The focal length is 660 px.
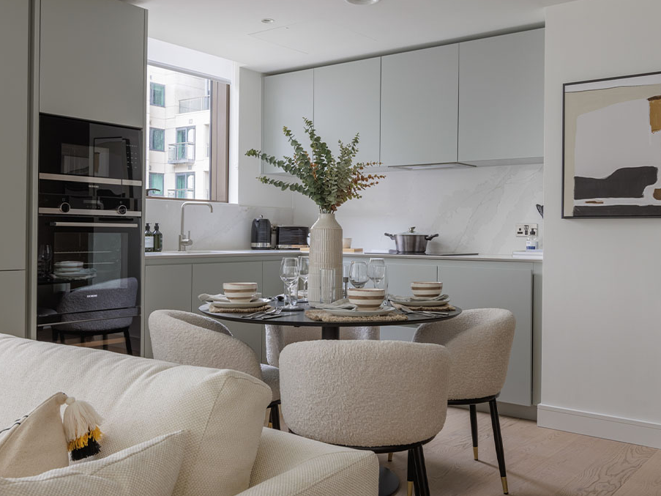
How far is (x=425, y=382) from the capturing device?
2119 mm

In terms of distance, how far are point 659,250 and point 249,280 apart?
261cm

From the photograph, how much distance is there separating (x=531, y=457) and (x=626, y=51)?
84.4 inches

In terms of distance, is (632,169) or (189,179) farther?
(189,179)

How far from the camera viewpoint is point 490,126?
4.18 metres

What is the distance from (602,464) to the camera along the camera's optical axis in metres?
3.13

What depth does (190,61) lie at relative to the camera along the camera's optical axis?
4980 millimetres

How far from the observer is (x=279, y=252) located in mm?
4818

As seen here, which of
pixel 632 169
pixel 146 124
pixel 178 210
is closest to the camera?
pixel 632 169

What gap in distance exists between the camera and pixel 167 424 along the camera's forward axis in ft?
3.61

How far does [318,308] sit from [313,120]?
2788mm

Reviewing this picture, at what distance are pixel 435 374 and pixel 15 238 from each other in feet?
7.17

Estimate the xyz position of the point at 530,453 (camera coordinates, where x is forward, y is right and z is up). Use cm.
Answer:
(327, 99, -102)

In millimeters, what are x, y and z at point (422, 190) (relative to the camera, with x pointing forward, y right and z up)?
(4981, 694, 433)

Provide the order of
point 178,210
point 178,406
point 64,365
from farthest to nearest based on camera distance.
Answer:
1. point 178,210
2. point 64,365
3. point 178,406

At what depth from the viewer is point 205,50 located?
185 inches

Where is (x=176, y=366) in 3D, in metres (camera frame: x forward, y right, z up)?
(1.27, -0.29, -0.23)

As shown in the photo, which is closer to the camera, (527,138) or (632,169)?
(632,169)

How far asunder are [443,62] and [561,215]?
54.4 inches

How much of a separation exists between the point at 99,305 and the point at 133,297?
0.73 feet

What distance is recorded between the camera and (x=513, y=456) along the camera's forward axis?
10.6ft

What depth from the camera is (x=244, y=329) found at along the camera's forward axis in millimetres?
4518

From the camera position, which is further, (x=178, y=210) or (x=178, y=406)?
(x=178, y=210)
